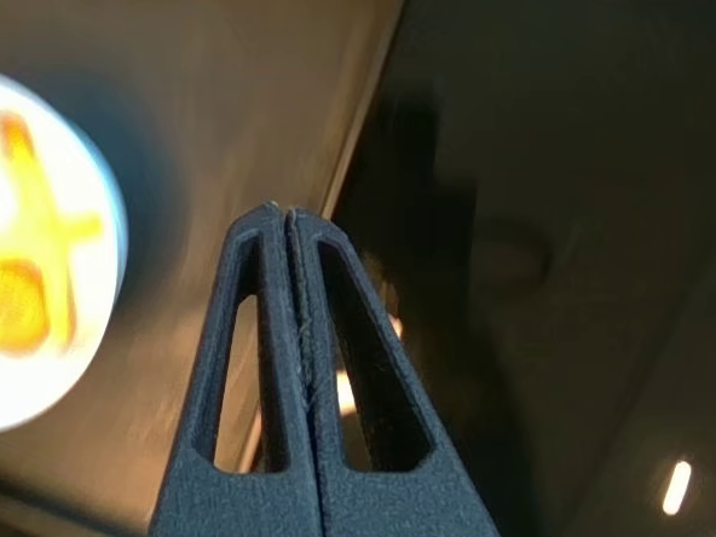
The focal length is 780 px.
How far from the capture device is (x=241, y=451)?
29.9 centimetres

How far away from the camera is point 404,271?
0.29 m

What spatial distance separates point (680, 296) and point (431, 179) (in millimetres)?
90

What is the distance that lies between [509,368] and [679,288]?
61 millimetres

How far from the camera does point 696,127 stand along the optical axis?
27.2cm

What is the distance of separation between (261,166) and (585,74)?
0.11 metres

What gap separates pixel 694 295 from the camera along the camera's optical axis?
0.28 m

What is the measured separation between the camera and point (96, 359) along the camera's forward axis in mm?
294

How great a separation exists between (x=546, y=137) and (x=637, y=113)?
2.9 centimetres

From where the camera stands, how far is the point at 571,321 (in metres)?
0.28

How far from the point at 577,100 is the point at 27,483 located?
0.831 ft

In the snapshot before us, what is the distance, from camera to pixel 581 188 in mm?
277

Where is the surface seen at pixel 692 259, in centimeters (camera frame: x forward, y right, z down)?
(27.9, 10.8, -0.3)

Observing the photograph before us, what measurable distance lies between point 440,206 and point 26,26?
0.546ft

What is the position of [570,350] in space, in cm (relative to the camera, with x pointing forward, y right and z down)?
(28.6, 7.2, 2.8)

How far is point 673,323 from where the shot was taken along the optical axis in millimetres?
282

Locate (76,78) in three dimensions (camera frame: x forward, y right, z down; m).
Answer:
(0.276, -0.104, -0.071)

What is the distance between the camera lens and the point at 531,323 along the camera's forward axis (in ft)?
0.94
